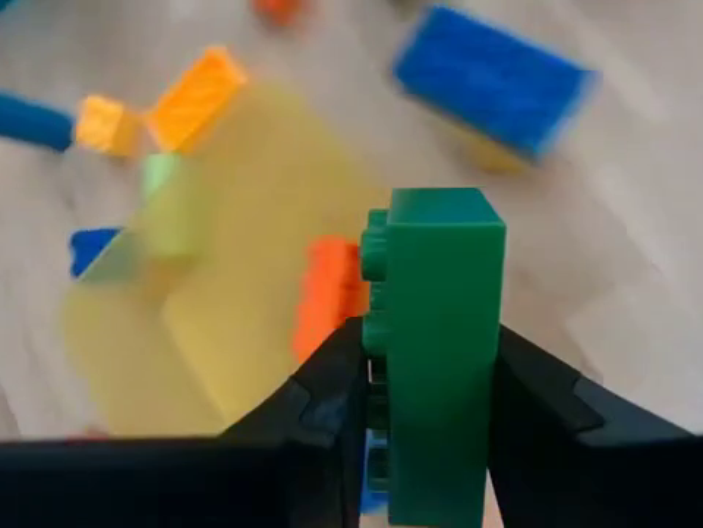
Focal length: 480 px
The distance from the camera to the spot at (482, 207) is 8.6 cm.
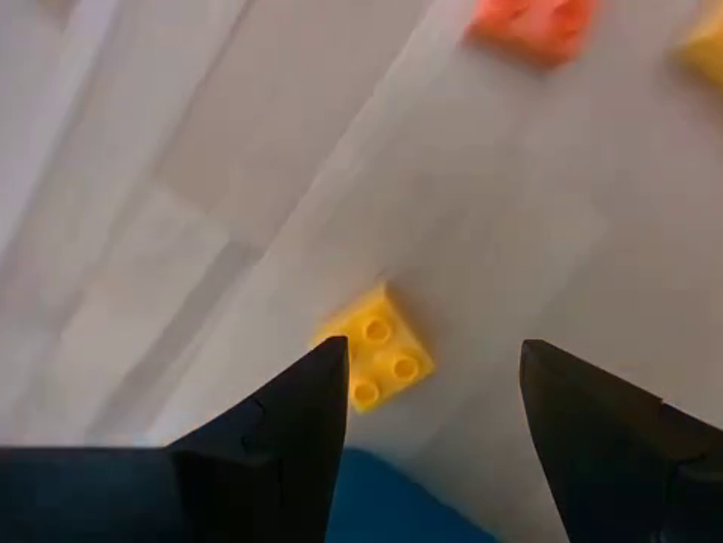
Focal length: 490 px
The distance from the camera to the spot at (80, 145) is 17.3 cm.
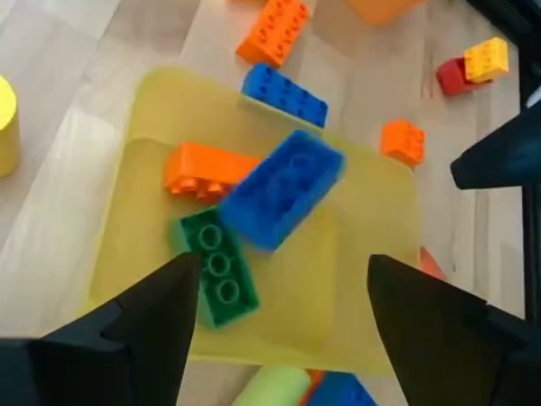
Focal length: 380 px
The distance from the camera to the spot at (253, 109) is 19.9 cm.
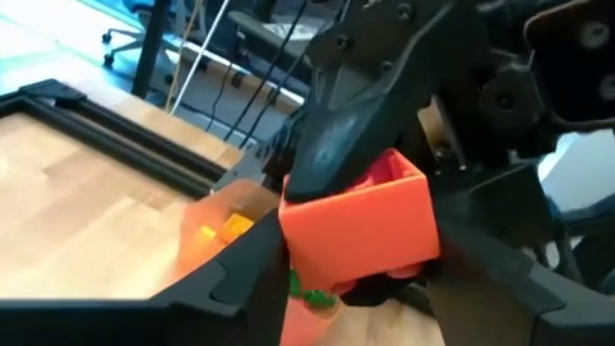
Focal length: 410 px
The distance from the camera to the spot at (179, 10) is 239.1 cm.
